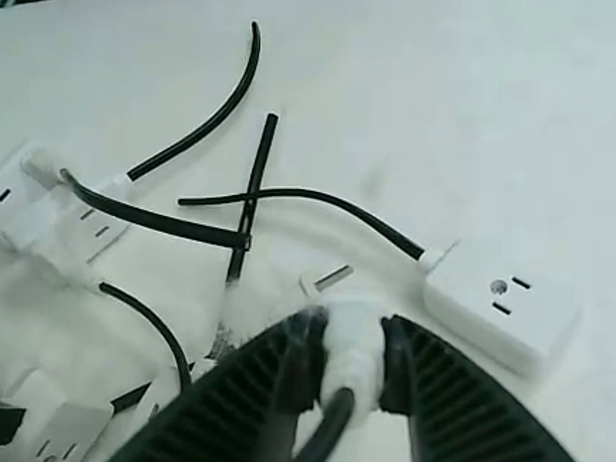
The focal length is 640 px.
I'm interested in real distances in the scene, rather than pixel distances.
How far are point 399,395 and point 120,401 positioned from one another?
165 mm

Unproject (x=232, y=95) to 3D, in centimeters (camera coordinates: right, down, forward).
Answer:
(-3.7, -6.8, 32.9)

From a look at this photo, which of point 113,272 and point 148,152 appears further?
point 148,152

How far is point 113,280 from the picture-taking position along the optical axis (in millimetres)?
290

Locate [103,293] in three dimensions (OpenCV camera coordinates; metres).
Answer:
(-0.087, 0.027, 0.287)

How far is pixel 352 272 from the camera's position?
0.255 m

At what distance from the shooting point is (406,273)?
0.247 metres

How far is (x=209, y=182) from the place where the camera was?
307 millimetres

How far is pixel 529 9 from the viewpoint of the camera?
1.012 feet

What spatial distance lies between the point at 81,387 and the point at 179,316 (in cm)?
4.5

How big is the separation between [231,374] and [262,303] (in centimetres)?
14.9

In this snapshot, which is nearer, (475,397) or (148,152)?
(475,397)

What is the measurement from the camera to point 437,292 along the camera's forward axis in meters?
0.217

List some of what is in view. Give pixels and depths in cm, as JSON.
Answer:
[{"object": "white outlet socket", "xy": [501, 303], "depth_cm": 20.6}, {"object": "white two-prong plug", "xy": [353, 381], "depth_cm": 11.2}]

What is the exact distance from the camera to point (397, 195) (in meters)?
0.270

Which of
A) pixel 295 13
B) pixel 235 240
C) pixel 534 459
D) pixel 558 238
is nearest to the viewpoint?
pixel 534 459

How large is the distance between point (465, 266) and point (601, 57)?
0.133 meters

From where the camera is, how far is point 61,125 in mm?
364
